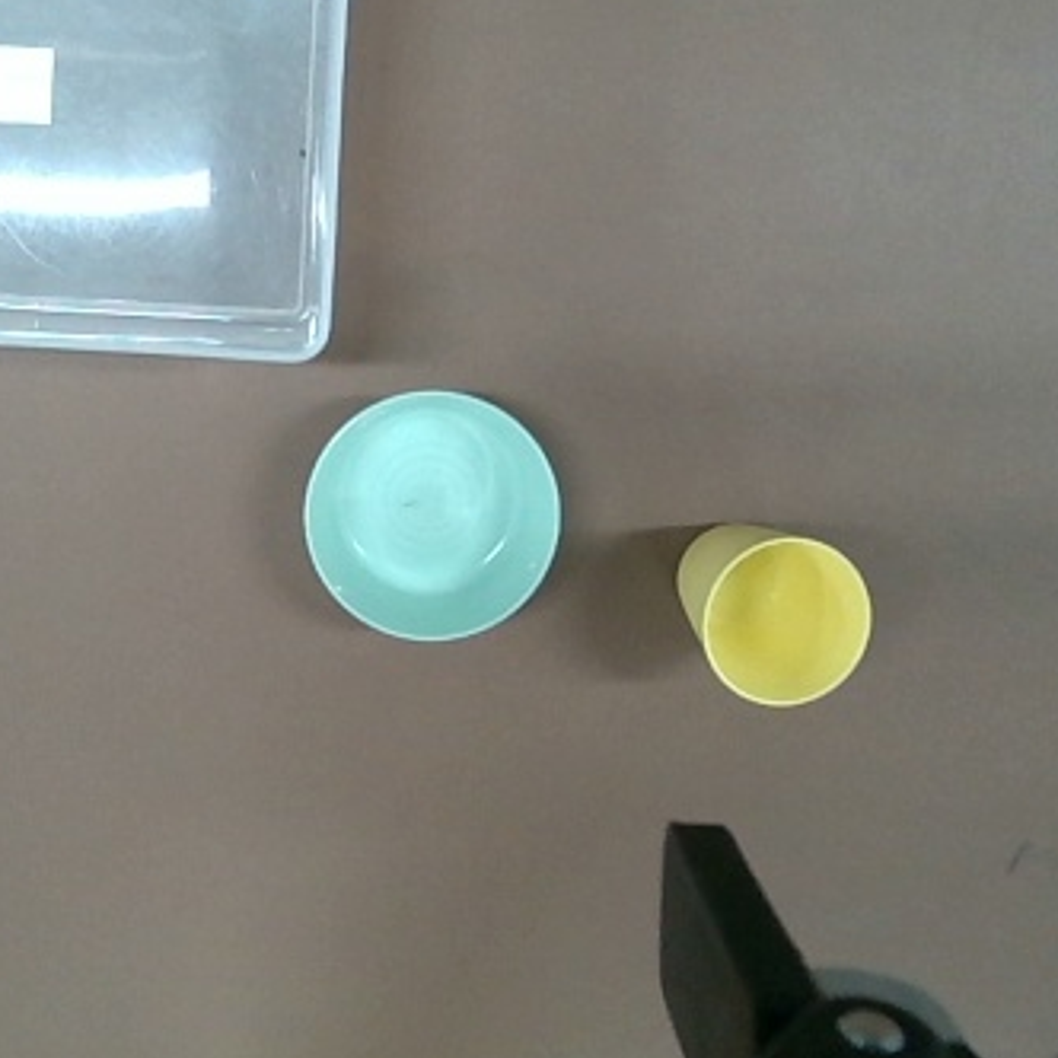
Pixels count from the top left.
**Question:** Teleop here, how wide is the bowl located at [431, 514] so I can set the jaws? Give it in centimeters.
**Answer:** 12.7 centimeters

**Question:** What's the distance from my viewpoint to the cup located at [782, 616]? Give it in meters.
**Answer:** 0.601 meters

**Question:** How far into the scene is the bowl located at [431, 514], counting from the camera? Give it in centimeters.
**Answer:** 62.8 centimeters

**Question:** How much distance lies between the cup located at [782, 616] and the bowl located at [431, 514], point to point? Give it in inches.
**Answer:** 7.0 inches

